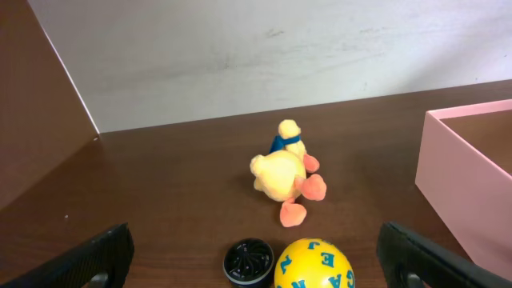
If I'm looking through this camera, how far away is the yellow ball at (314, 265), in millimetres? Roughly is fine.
I'd estimate 209 mm.
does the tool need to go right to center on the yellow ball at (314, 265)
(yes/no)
yes
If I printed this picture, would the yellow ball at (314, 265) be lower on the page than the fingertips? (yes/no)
Yes.
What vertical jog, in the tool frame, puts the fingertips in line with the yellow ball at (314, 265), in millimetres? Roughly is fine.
Should be 107 mm down.
